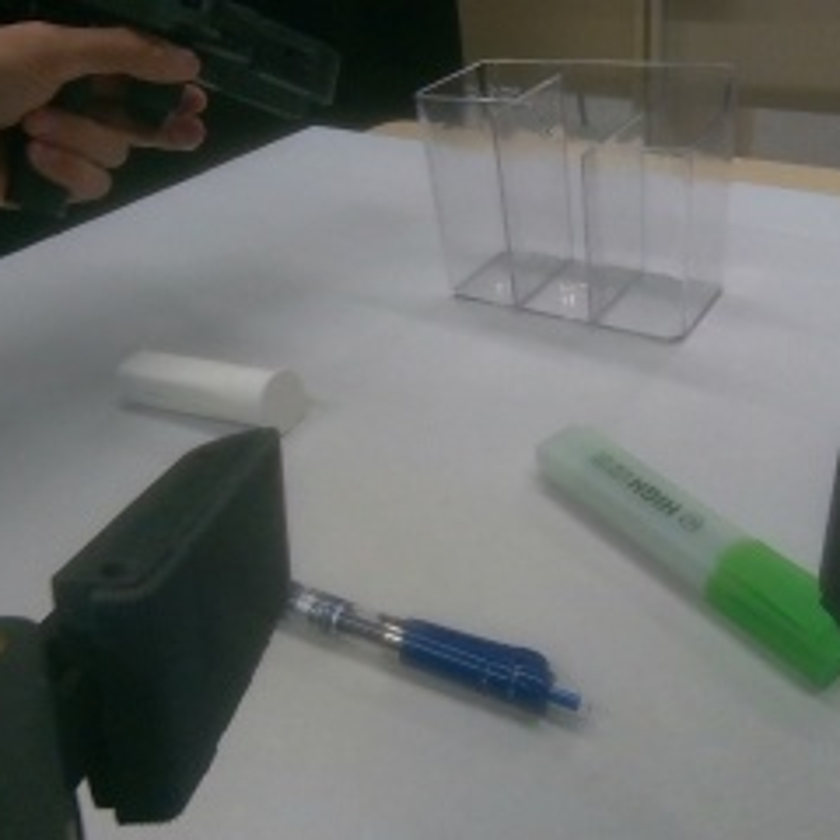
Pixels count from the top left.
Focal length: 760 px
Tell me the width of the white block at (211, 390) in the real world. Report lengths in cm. About 2.4 centimetres
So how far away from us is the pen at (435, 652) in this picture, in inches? About 8.2 inches
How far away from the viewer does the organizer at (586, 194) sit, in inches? About 12.4 inches
